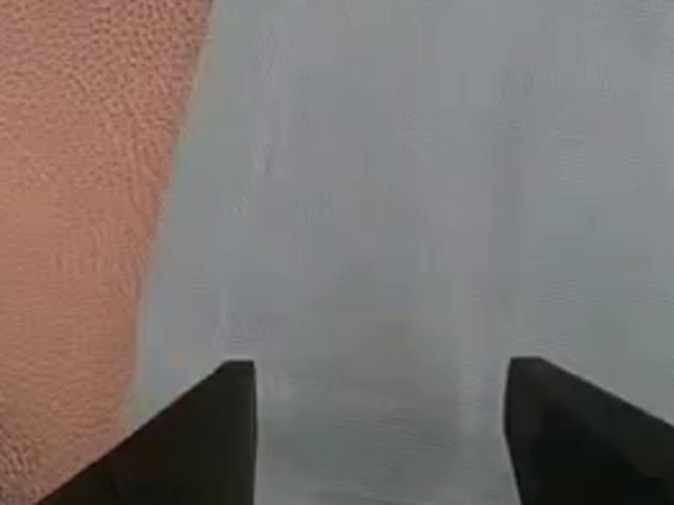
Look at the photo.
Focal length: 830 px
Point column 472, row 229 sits 4.9 inches from the camera.
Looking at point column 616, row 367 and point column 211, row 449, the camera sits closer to point column 211, row 449.
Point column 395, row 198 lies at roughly 4.9 inches from the camera.
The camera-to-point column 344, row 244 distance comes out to 4.9 inches.
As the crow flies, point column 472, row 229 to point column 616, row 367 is 1.1 inches.
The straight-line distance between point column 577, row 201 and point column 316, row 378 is 1.8 inches.
